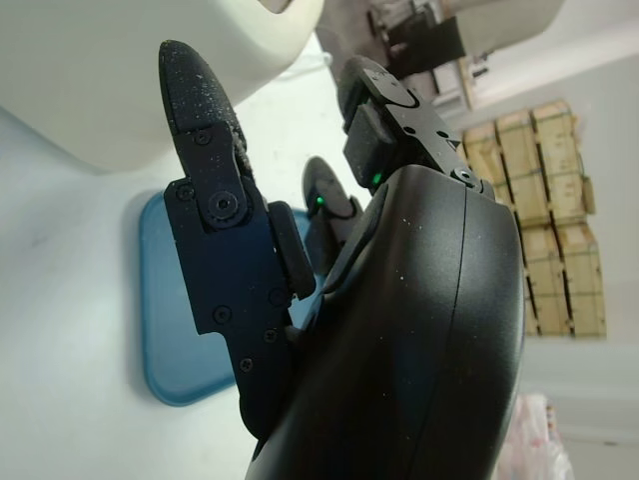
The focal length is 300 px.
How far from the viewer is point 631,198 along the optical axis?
9.498 ft

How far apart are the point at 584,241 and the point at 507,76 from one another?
1.923 m

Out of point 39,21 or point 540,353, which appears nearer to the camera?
point 39,21

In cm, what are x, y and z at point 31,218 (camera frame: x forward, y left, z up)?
(17.1, 16.0, 1.0)

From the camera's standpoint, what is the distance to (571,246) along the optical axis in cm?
313.5

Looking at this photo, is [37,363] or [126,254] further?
[126,254]

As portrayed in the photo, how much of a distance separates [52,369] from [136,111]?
5.92 inches

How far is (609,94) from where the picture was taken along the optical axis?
281.3 cm

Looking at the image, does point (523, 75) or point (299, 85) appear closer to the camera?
point (299, 85)

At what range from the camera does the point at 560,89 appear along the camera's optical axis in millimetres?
2993

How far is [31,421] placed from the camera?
154mm

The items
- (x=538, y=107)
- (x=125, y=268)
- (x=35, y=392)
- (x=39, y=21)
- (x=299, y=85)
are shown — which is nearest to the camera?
(x=39, y=21)

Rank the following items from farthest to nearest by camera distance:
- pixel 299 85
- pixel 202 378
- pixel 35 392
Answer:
pixel 299 85
pixel 202 378
pixel 35 392

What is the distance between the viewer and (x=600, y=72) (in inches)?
110.93

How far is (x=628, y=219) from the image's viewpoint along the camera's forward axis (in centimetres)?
294.0

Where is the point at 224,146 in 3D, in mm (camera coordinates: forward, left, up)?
(78, 22, 23)

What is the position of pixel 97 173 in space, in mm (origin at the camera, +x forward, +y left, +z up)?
(203, 144, 42)

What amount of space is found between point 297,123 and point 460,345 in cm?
40.7

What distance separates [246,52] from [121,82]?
69 mm

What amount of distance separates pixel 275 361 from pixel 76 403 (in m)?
0.174

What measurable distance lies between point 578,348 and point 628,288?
32.30 inches

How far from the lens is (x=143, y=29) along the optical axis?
11.8 cm

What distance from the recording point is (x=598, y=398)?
125.87 inches
